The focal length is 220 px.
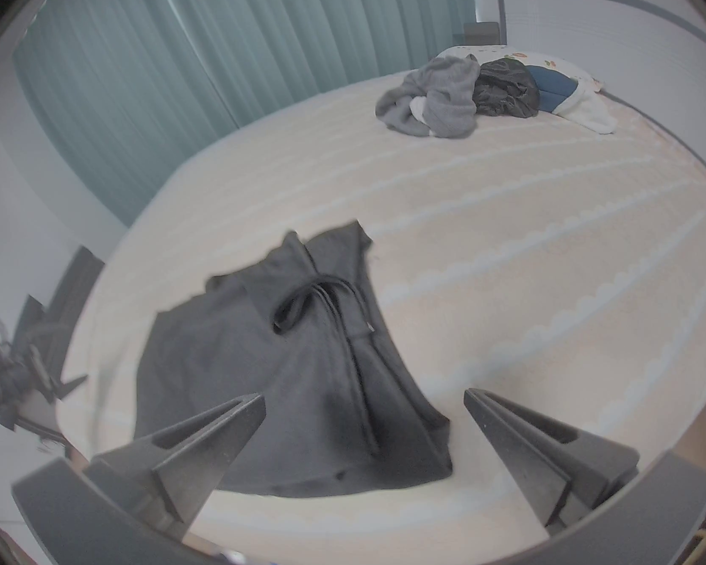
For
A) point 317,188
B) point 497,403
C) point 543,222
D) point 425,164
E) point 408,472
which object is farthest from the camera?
point 317,188

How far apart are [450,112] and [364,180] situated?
0.18 m

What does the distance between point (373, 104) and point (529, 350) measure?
653 millimetres

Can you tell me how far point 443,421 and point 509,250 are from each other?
14.9cm

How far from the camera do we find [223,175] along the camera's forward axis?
1.677 feet

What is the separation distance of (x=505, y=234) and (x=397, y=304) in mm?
123

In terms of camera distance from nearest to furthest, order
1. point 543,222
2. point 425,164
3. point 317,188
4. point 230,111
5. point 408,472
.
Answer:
point 408,472 → point 543,222 → point 425,164 → point 317,188 → point 230,111

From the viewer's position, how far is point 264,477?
112 mm

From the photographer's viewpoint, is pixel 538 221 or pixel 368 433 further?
pixel 538 221

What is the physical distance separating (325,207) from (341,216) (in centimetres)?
3.5

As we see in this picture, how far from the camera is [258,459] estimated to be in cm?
12.1

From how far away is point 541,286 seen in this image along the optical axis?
5.52 inches

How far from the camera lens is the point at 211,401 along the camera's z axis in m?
0.15

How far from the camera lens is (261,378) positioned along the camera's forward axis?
15.5cm

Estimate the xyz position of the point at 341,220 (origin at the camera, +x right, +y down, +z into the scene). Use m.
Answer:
(-0.013, -0.070, 0.246)

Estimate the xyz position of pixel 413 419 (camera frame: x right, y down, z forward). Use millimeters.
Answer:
(37, 83, 117)

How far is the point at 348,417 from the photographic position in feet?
0.42

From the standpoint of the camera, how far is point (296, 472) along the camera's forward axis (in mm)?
111

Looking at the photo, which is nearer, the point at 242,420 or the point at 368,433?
the point at 242,420

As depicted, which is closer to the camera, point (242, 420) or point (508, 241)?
point (242, 420)

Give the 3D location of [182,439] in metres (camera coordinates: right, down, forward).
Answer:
(-0.051, 0.046, 0.046)

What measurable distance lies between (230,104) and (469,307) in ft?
5.71

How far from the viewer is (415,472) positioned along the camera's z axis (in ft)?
0.33
